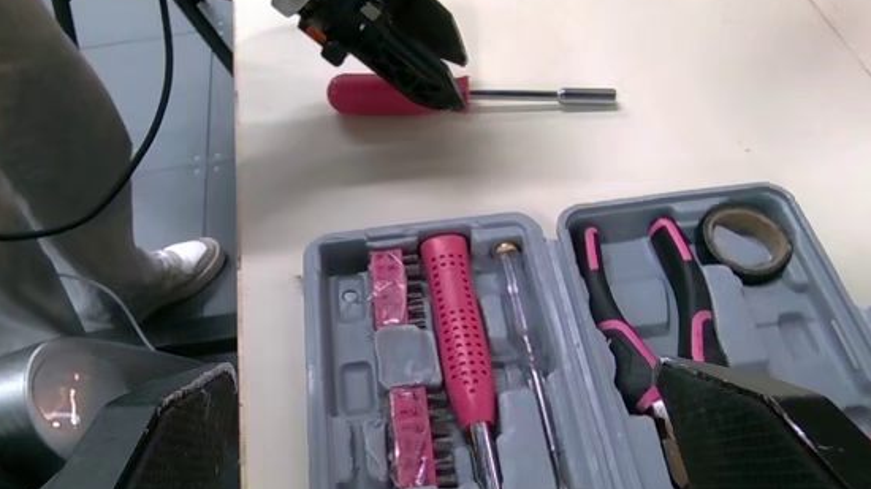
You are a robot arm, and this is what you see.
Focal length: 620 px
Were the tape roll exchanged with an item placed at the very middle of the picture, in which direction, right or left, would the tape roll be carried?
left

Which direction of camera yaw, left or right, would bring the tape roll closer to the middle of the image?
right

